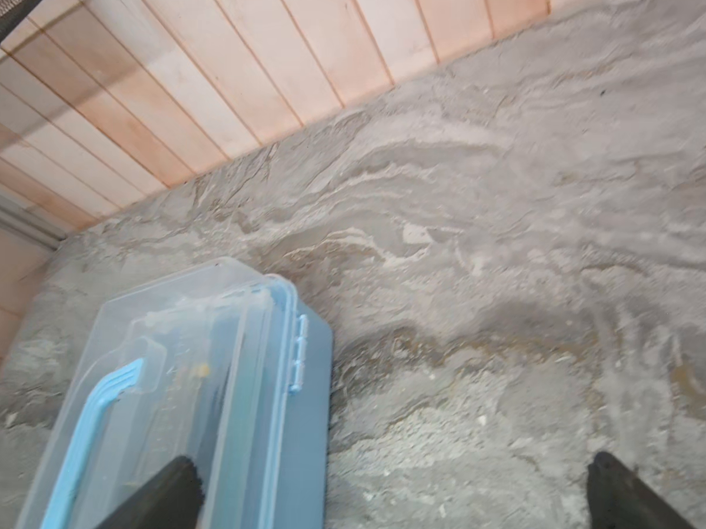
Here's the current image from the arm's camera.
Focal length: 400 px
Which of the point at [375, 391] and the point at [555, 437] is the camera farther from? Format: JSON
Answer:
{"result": "point at [375, 391]"}
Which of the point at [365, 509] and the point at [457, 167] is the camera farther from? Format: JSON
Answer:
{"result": "point at [457, 167]"}
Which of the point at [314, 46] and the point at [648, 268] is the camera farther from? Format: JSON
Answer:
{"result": "point at [314, 46]"}
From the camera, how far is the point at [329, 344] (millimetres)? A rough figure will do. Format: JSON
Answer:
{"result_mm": 344}
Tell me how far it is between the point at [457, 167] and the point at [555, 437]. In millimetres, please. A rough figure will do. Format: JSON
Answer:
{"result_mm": 235}
